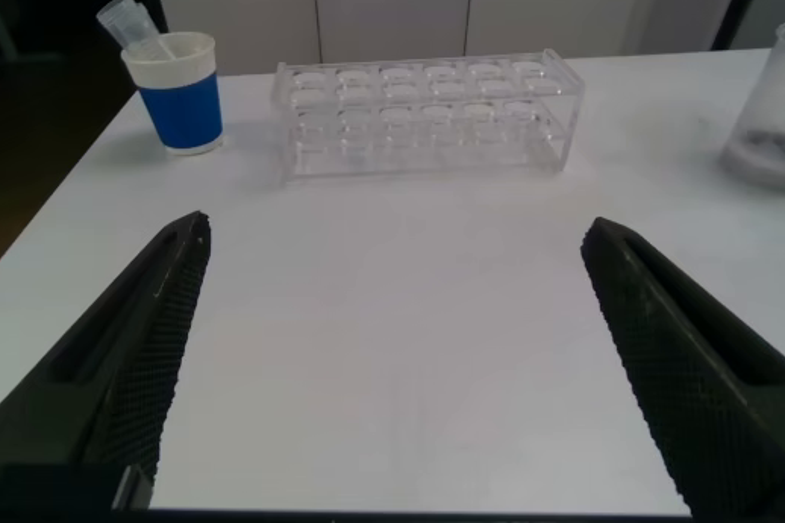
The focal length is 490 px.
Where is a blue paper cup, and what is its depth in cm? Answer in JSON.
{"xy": [175, 82], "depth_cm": 40.7}
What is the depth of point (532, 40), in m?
1.204
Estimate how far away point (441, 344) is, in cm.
27.8
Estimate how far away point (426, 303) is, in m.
0.303
